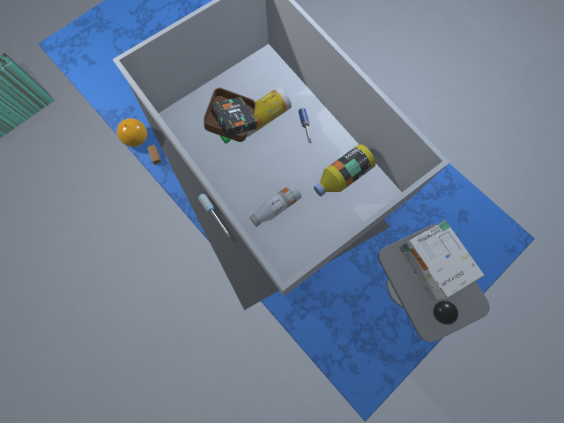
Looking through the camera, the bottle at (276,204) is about 84 cm away.
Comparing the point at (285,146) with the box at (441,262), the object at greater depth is the point at (285,146).
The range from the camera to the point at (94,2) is 200 cm.
